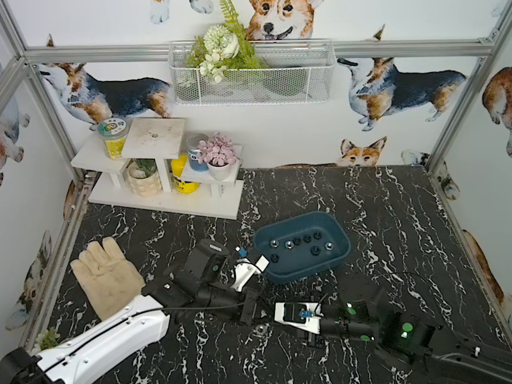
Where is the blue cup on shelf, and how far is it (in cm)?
(193, 140), 98.5 cm
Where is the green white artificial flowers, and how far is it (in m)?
(225, 45), 0.787 m
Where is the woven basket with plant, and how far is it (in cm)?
(144, 180), 110.5 cm
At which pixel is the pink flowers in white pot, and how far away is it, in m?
(217, 152), 0.915 m
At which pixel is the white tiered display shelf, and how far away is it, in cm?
(154, 173), 110.8 cm
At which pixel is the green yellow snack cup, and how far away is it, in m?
(114, 131), 0.995 m
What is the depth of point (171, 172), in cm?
110.7
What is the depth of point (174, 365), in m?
0.85
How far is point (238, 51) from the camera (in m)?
0.79
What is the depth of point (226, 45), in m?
0.78
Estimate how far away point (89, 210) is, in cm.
114.5
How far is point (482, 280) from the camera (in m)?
1.03
